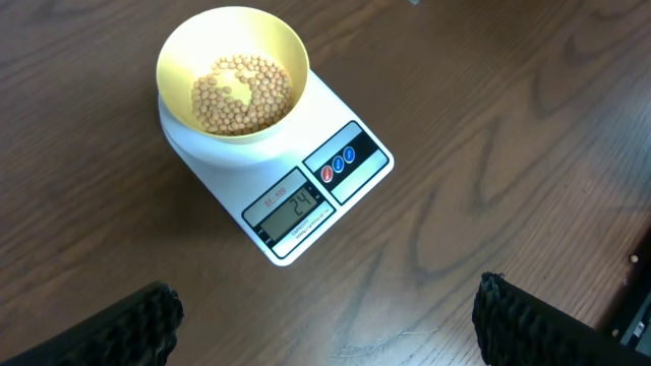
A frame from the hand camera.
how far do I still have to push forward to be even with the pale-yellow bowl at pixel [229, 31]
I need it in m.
About 0.247 metres
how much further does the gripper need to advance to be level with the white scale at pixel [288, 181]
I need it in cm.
About 20.2 centimetres
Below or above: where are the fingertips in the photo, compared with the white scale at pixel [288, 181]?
Below
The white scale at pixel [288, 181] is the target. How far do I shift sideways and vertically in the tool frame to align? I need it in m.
Left by 0.036 metres; down by 0.059 metres
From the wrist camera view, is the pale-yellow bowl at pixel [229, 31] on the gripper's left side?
Yes
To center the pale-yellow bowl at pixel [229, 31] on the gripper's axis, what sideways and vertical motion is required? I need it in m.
Left by 0.087 metres; up by 0.065 metres
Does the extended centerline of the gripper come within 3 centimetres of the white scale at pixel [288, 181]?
No
